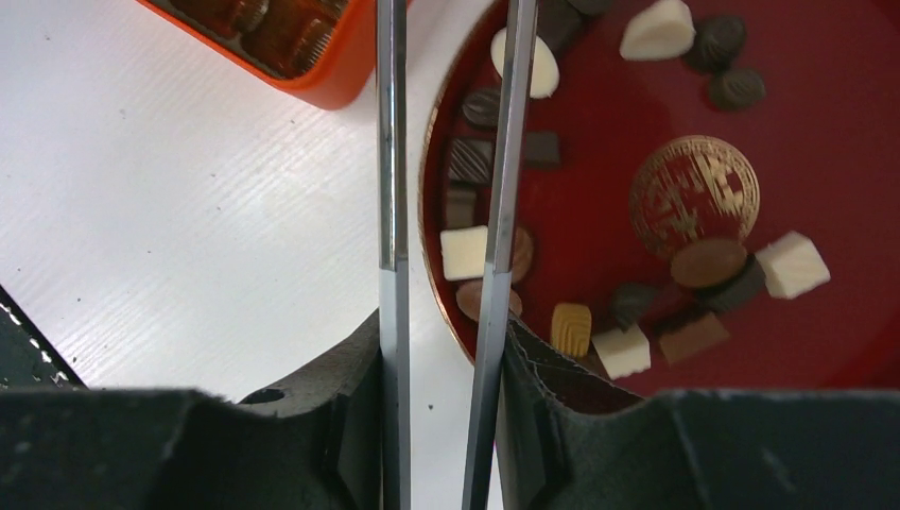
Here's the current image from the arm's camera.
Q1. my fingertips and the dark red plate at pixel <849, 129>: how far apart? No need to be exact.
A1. approx. 0.25 meters

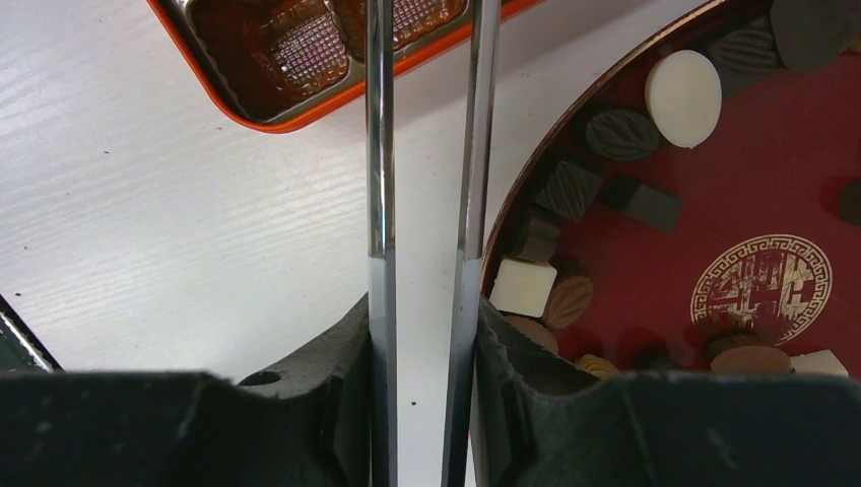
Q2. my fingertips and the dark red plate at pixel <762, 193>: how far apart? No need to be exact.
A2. approx. 0.17 meters

